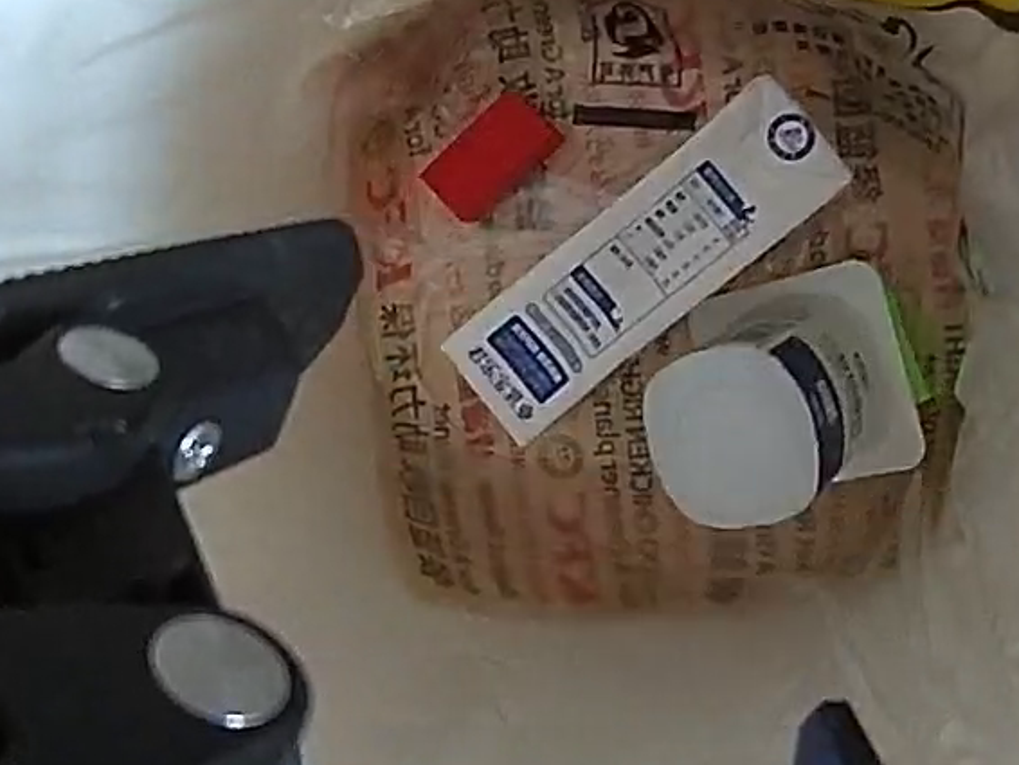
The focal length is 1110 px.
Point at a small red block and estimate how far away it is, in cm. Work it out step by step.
Position in the image: (488, 159)
Edge pixels: (443, 203), (537, 111)
Size in the image = sqrt((537 - 443)**2 + (203 - 111)**2) = 132 px
Physical size ~ 4.2 cm
Distance from the camera = focal length * physical size / size in the image = 1110 * 4.2 / 132 = 35.3 cm
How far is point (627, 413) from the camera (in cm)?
32.9
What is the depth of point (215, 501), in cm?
27.8
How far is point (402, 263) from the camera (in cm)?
35.4
